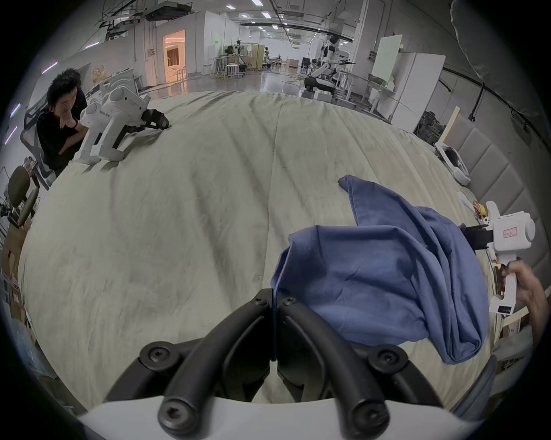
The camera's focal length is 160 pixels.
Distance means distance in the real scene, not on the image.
straight-line distance the point at (226, 218) to the point at (415, 226): 30.0 centimeters
larger camera distance the point at (221, 152) or the point at (230, 129): the point at (230, 129)
the point at (415, 226) depth (from camera): 21.2 centimeters
camera range gap the point at (240, 193) over the point at (364, 240): 3.9 centimeters
the point at (240, 193) ↔ the point at (364, 240) distance: 17.1 centimeters
depth of the point at (319, 117): 44.6 centimeters
